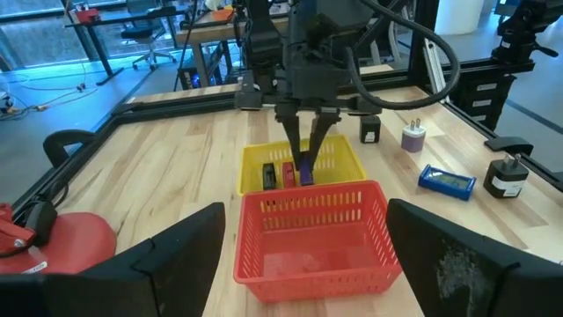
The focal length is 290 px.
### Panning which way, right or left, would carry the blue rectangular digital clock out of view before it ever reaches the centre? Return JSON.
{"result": "left"}

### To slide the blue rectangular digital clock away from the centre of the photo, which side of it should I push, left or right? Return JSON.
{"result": "left"}

